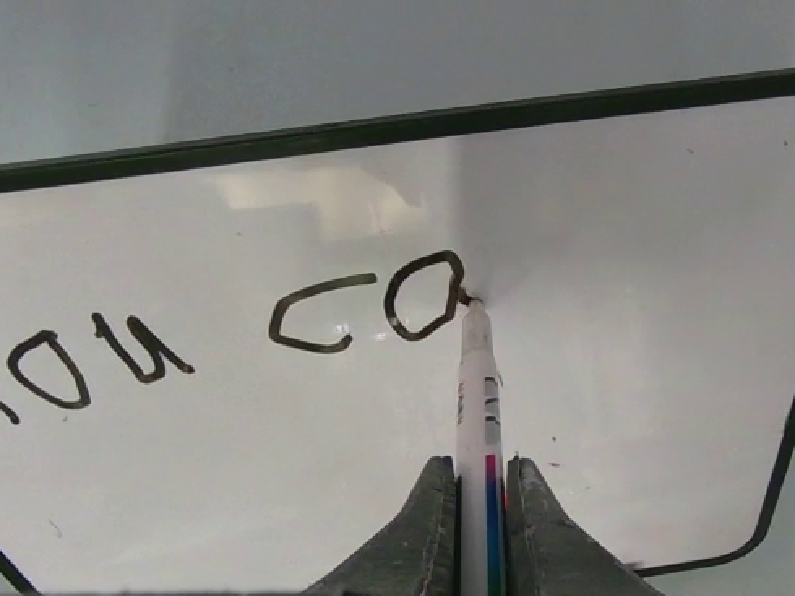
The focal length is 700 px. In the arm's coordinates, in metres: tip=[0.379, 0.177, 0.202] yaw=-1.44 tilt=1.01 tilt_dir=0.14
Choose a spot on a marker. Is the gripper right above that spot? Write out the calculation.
Marker: at (477, 408)
Where the gripper would land: (497, 477)
Offset right in the image ~ -0.002 m
Offset up in the image ~ 0.014 m
Image right, in the arm's axes = (cos(yaw), sin(yaw)) = (cos(-1.44), sin(-1.44)) = (0.130, -0.991)
Image up, in the arm's axes = (-sin(yaw), cos(yaw)) = (0.991, 0.130)
Move = offset right * image right + offset up * image up = -0.002 * (0.130, -0.991) + 0.014 * (0.991, 0.130) = (0.014, 0.004) m
New position = tip + move = (0.379, 0.177) + (0.014, 0.004) = (0.393, 0.181) m
Distance to move = sqrt(0.014**2 + 0.004**2) = 0.015 m
Lined up (within 0.02 m)? 0.015 < 0.02, so yes
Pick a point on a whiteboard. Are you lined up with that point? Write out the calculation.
Whiteboard: at (656, 374)
Where the gripper would land: (497, 477)
Offset right in the image ~ 0.053 m
Offset up in the image ~ 0.032 m
Image right, in the arm's axes = (cos(yaw), sin(yaw)) = (cos(-1.44), sin(-1.44)) = (0.130, -0.991)
Image up, in the arm's axes = (-sin(yaw), cos(yaw)) = (0.991, 0.130)
Move = offset right * image right + offset up * image up = 0.053 * (0.130, -0.991) + 0.032 * (0.991, 0.130) = (0.039, -0.048) m
New position = tip + move = (0.379, 0.177) + (0.039, -0.048) = (0.418, 0.129) m
Distance to move = sqrt(0.039**2 + (-0.048)**2) = 0.062 m
Lined up (within 0.02 m)? 0.062 >= 0.02, so no
